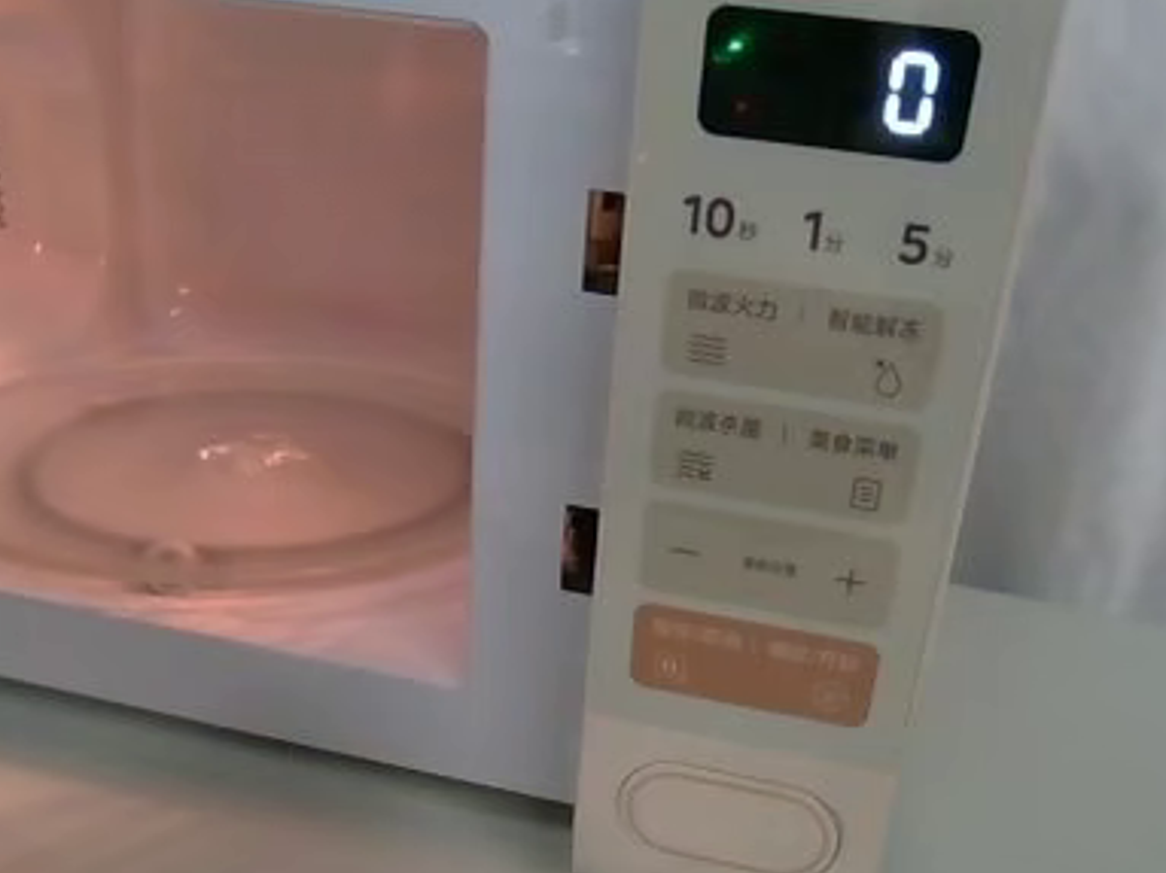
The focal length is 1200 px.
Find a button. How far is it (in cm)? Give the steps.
Position in the image: (713, 816)
Opposite edges: (618, 795), (838, 844)
Size in the image = sqrt((838 - 618)^2 + (844 - 795)^2) = 225 px
Actual size: about 5.8 cm
Depth = focal length * actual size / size in the image = 1200 * 5.8 / 225 = 30.9 cm
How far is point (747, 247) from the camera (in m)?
0.249
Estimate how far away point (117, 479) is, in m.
0.445
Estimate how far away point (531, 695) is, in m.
0.309
